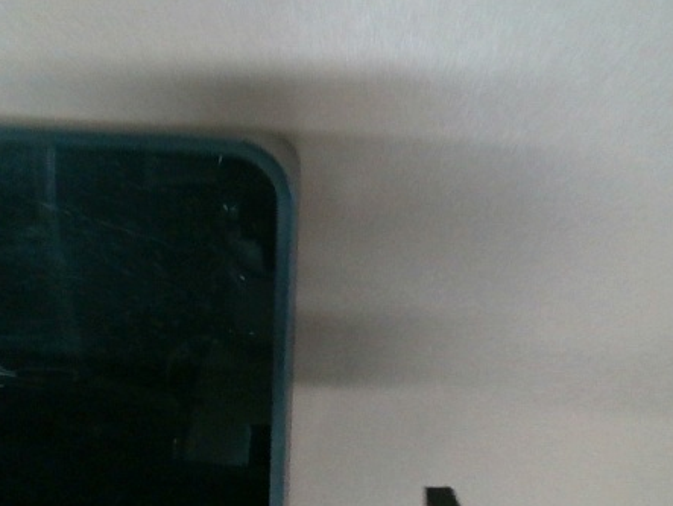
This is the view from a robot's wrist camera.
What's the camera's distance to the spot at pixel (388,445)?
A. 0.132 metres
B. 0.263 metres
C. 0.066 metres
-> B.
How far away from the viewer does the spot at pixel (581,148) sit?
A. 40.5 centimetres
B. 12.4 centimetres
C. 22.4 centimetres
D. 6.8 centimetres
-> C.
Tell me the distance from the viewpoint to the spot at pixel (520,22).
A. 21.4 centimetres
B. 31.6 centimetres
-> A.
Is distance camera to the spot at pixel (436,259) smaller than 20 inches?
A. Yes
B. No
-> A.
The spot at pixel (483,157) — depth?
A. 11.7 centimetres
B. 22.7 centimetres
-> B.
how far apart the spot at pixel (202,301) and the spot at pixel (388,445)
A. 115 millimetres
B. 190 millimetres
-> A.
